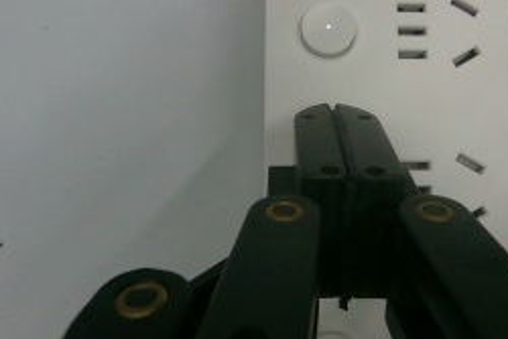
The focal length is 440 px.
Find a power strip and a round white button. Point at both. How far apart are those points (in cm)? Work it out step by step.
Power strip: at (482, 90), depth: about 11.7 cm
Round white button: at (332, 25), depth: about 11.7 cm
Difference across the image: about 4.3 cm
Depth difference = 11.7 - 11.7 = 0.0 cm
Straight-line distance = sqrt(difference across the image^2 + depth difference^2) = sqrt(4.3^2 + 0.0^2) = 4.3 cm
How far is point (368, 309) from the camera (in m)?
0.099
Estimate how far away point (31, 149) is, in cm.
14.3
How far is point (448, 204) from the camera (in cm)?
7.8
